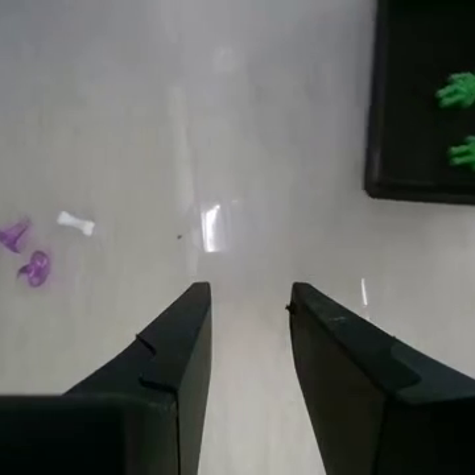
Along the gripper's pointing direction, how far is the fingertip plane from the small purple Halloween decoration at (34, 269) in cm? Close to 16.2 centimetres.
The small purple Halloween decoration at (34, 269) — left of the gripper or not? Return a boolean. True
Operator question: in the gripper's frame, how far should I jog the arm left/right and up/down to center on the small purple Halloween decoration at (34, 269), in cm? Shift 13.3 centimetres to the left and 6.6 centimetres down.
